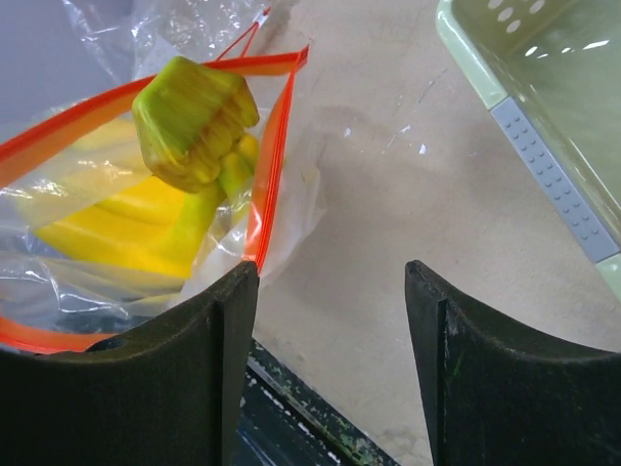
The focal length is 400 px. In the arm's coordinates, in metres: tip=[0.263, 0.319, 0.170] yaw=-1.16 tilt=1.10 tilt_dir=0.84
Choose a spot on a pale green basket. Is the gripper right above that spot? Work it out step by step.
Pale green basket: pixel (487, 14)
Where the gripper would land: (480, 258)
Gap right in the image ~ 0.029 m
Gap up in the image ~ 0.130 m
Image right, in the arm's axes = (cos(yaw), sin(yaw)) = (cos(-1.16), sin(-1.16)) = (0.399, -0.917)
Image up, in the arm's axes = (-sin(yaw), cos(yaw)) = (0.917, 0.399)
Move = gap right * image right + gap up * image up = 0.029 * (0.399, -0.917) + 0.130 * (0.917, 0.399) = (0.131, 0.025) m
Goal = tip + move = (0.263, 0.319) + (0.131, 0.025) = (0.394, 0.344) m
Distance to move = sqrt(0.131**2 + 0.025**2) = 0.133 m
Lined up (within 0.02 m)? 0.133 >= 0.02, so no
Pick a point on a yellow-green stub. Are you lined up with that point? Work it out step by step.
Yellow-green stub: pixel (194, 110)
Where the gripper would land: (480, 258)
Gap right in the image ~ -0.048 m
Gap up in the image ~ 0.063 m
Image right, in the arm's axes = (cos(yaw), sin(yaw)) = (cos(-1.16), sin(-1.16)) = (0.399, -0.917)
Image up, in the arm's axes = (-sin(yaw), cos(yaw)) = (0.917, 0.399)
Move = gap right * image right + gap up * image up = -0.048 * (0.399, -0.917) + 0.063 * (0.917, 0.399) = (0.039, 0.069) m
Goal = tip + move = (0.263, 0.319) + (0.039, 0.069) = (0.302, 0.388) m
Distance to move = sqrt(0.039**2 + 0.069**2) = 0.079 m
Lined up (within 0.02 m)? 0.079 >= 0.02, so no
